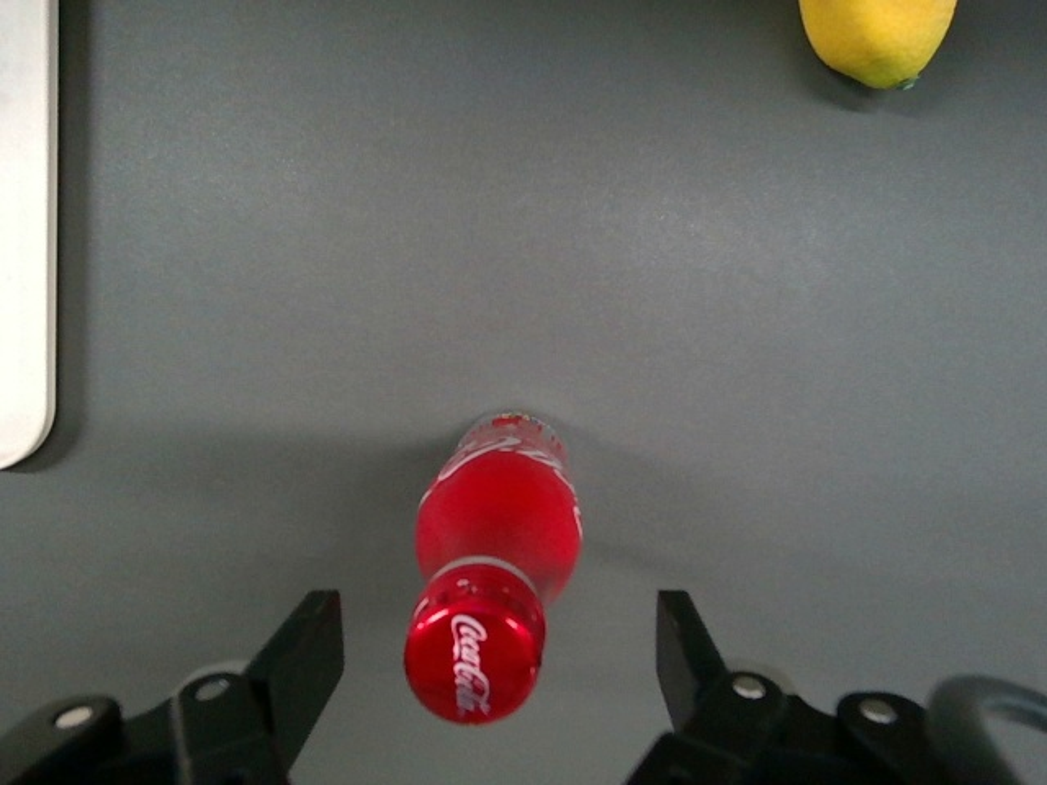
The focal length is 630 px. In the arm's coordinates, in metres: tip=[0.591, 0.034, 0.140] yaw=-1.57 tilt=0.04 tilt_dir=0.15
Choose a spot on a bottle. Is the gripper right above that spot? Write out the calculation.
Bottle: at (499, 519)
Going straight down, the gripper lands at: (491, 609)
Gap right in the image ~ 0.002 m
Gap up in the image ~ 0.018 m
Image right, in the arm's axes = (cos(yaw), sin(yaw)) = (cos(-1.57), sin(-1.57)) = (0.001, -1.000)
Image up, in the arm's axes = (-sin(yaw), cos(yaw)) = (1.000, 0.001)
Move = gap right * image right + gap up * image up = 0.002 * (0.001, -1.000) + 0.018 * (1.000, 0.001) = (0.018, -0.002) m
New position = tip + move = (0.591, 0.034) + (0.018, -0.002) = (0.609, 0.032) m
Distance to move = sqrt(0.018**2 + (-0.002)**2) = 0.018 m
Lined up (within 0.02 m)? 0.018 < 0.02, so yes
